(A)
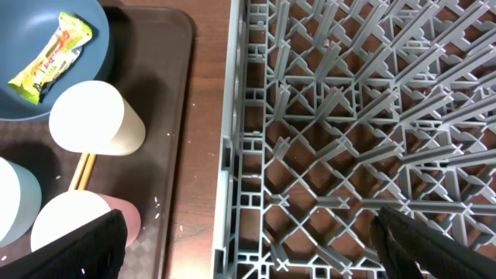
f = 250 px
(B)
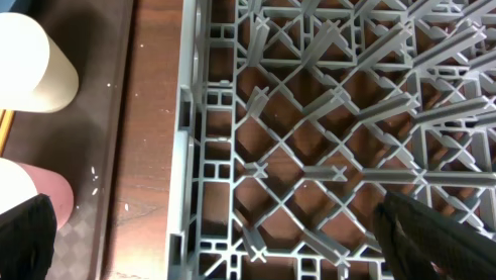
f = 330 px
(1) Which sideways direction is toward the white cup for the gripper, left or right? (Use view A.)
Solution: Left.
